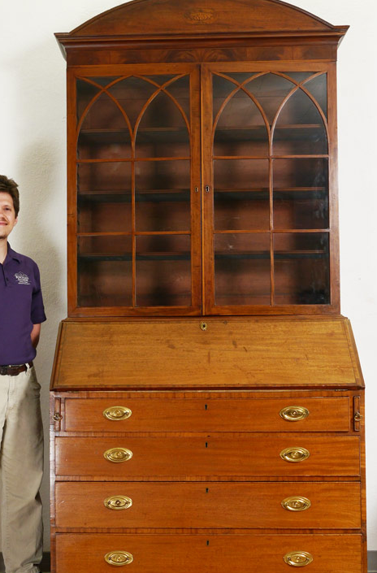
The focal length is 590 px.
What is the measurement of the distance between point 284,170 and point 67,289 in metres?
1.02

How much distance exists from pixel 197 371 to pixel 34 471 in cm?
85

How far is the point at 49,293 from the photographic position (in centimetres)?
282

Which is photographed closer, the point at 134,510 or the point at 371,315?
the point at 134,510

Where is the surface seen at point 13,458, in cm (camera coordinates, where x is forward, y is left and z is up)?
(242, 73, -72)

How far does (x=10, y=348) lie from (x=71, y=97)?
41.4 inches

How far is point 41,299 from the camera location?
2611 millimetres

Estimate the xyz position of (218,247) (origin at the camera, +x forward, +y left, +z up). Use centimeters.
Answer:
(241, -12, 16)

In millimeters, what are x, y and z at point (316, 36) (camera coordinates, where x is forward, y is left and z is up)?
(2381, -512, 998)

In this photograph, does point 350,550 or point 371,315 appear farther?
point 371,315

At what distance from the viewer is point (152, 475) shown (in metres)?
2.19

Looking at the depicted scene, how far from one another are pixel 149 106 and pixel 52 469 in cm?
150

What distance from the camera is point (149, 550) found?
85.8 inches

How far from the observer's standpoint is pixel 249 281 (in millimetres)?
2410

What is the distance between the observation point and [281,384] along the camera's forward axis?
220 cm

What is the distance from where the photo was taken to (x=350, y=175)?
281cm

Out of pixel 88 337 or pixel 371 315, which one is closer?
pixel 88 337

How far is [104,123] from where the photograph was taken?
245cm

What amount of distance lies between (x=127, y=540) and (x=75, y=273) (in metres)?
1.06

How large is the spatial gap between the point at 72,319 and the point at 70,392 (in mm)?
318

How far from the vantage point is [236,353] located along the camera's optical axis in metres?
2.28
